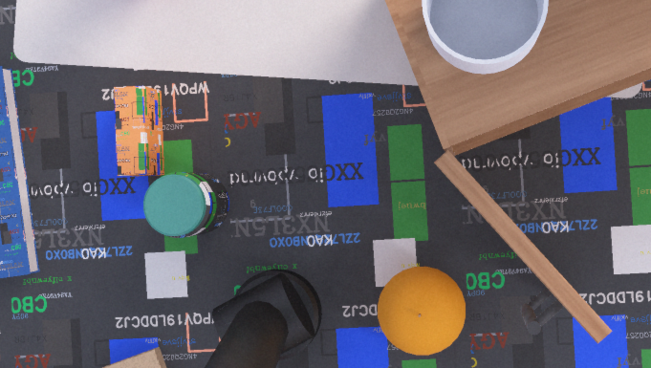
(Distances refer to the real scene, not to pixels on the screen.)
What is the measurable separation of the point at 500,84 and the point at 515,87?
11 mm

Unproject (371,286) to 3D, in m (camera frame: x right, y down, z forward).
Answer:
(0.045, 0.101, 1.250)

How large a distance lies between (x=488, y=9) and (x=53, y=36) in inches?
21.28

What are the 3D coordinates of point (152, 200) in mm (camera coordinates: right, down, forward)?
(-158, 15, 1155)

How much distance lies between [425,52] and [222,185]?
381 millimetres

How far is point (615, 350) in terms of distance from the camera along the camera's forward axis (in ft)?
4.01

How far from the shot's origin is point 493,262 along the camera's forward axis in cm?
123.6

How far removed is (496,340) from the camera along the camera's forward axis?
48.66 inches

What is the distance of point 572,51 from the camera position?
918mm

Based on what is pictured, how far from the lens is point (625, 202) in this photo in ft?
4.01

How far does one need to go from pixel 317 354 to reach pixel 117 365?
0.20 meters

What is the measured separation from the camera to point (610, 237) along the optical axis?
122.3cm

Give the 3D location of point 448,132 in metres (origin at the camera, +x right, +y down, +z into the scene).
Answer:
(0.091, -0.038, 0.928)

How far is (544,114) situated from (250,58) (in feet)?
0.97

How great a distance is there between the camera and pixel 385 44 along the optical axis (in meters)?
1.25

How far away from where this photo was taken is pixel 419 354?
1.19 meters

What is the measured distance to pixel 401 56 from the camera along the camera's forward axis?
1.25m

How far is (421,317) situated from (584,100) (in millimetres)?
266
